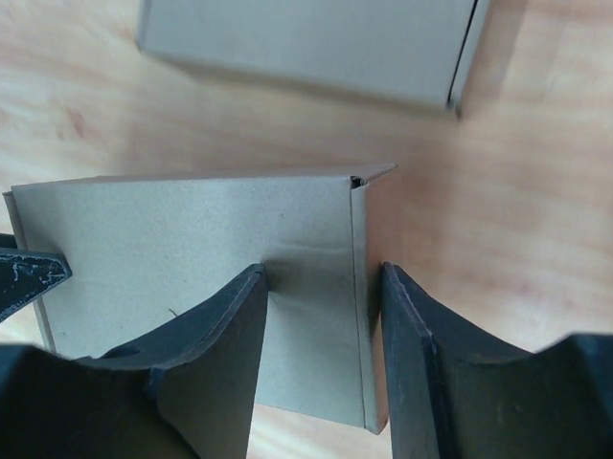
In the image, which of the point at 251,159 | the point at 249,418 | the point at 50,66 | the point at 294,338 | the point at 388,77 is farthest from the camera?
the point at 50,66

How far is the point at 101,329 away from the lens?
197mm

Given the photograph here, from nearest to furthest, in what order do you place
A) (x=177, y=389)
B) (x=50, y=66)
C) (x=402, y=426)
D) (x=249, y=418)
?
(x=177, y=389) → (x=402, y=426) → (x=249, y=418) → (x=50, y=66)

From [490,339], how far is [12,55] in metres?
0.417

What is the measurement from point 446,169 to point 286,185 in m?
0.128

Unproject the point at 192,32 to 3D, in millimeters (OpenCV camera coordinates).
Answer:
(-61, -105, 220)

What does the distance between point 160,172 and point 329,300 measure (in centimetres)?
20.6

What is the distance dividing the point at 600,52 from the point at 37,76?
1.279 feet

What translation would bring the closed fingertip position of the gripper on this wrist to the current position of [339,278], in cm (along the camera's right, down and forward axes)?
(1.2, -0.1, -1.4)

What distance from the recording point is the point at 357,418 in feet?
0.487

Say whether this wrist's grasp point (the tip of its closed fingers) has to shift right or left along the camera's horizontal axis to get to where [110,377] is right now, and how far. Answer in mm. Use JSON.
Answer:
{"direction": "left", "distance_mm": 20}

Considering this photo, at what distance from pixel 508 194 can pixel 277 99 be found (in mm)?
149

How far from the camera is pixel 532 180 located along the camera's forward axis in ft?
0.702

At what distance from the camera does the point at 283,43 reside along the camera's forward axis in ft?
0.663

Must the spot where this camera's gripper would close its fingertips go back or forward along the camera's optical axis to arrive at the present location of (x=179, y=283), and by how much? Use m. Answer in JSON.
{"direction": "forward", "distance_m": 0.019}

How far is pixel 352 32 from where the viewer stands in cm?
18.9

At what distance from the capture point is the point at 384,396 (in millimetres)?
151

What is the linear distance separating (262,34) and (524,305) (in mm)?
199

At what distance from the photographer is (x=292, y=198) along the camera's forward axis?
5.34 inches

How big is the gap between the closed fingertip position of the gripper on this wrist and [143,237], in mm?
70

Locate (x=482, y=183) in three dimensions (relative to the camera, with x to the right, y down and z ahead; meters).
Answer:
(0.097, -0.026, 0.223)

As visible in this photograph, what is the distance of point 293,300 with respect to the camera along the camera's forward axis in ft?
0.479

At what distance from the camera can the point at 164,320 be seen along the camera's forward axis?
0.178m

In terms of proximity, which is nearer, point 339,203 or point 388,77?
point 339,203

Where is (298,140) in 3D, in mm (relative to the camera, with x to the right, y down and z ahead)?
(-5, -56, 259)

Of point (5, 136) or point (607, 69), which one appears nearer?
point (607, 69)
